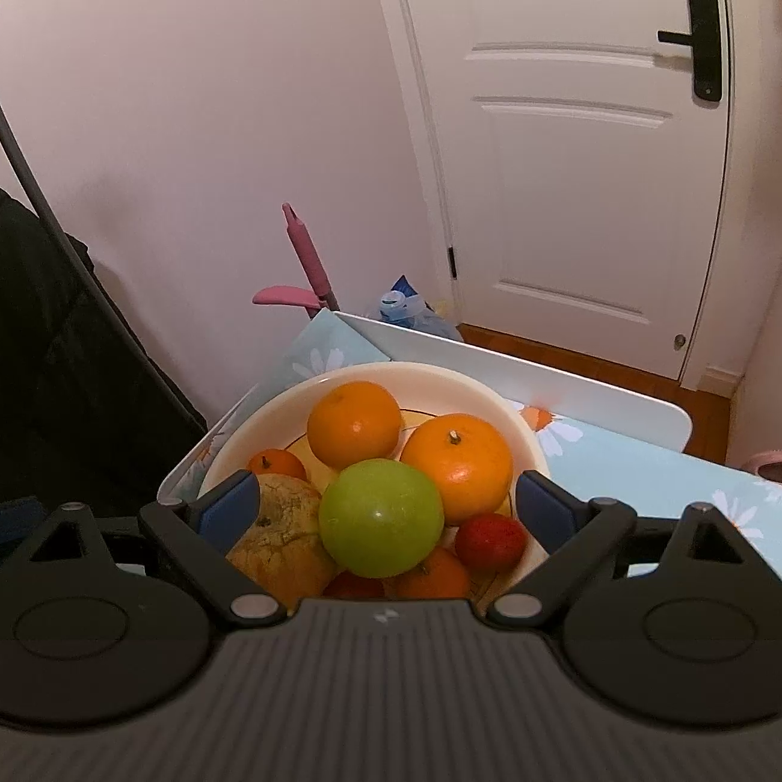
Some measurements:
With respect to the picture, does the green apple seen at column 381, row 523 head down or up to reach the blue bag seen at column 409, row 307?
Up.
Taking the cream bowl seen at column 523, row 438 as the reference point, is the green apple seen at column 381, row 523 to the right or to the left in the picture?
Left.
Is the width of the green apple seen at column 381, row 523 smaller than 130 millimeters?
Yes.
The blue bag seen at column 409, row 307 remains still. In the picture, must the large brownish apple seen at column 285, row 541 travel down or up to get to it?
Up.
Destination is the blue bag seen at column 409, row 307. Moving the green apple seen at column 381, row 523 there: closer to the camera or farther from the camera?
Farther.
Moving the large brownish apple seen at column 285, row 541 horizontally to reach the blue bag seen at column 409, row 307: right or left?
Right.
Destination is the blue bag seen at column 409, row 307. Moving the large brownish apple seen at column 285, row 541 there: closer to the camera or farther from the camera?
Farther.
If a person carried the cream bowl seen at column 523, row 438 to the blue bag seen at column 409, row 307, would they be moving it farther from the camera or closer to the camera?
Farther.
